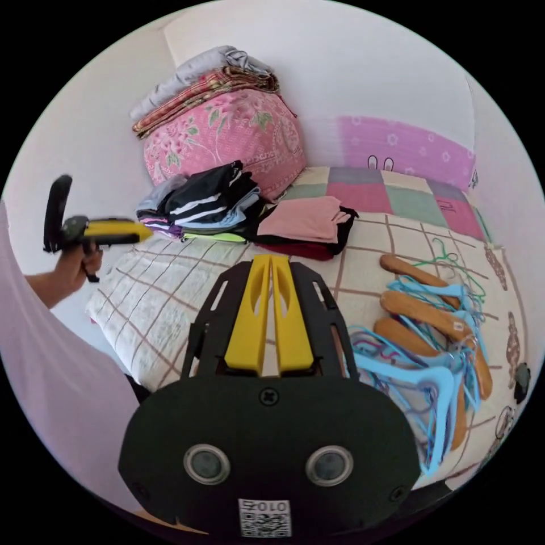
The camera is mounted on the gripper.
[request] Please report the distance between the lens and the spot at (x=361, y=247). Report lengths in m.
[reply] 0.491 m
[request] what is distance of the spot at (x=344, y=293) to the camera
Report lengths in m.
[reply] 0.407 m
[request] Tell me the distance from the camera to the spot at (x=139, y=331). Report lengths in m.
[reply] 0.436 m
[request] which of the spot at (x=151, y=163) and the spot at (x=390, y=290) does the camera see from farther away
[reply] the spot at (x=151, y=163)
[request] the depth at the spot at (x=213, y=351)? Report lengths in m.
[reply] 0.062 m
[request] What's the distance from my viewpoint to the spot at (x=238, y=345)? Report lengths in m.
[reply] 0.066 m
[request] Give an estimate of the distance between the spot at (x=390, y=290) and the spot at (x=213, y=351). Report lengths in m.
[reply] 0.441 m
